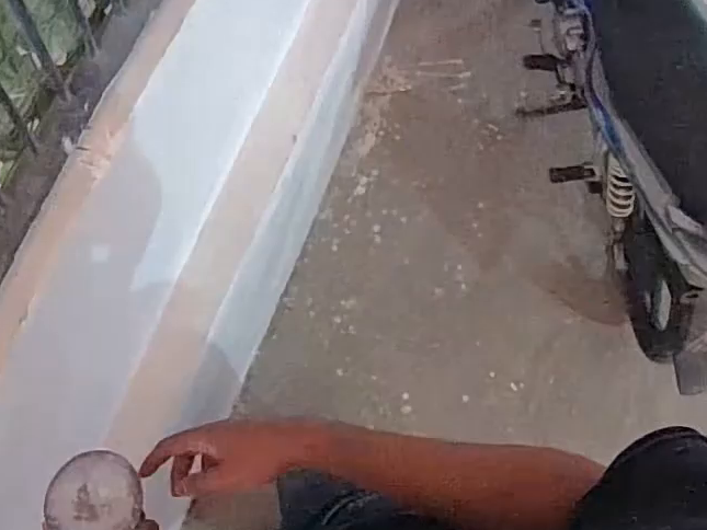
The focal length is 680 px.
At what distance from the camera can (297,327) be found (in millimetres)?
1609

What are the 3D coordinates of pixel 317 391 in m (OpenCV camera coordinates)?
(-0.081, 0.297, 1.575)

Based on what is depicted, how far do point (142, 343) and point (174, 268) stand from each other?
0.11 metres

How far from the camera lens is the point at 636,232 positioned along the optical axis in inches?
55.70

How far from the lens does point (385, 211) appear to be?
5.626 ft

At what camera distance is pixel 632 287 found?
5.105ft

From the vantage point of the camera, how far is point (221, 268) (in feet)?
3.15

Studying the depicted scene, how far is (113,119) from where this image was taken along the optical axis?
596 millimetres

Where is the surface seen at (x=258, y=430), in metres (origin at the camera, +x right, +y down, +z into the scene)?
(-0.079, 0.143, 0.565)

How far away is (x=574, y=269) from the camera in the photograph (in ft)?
5.57

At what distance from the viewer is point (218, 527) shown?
144.3 cm

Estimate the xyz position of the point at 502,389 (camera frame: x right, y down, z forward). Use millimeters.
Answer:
(366, 298, 1587)

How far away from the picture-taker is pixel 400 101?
5.988ft
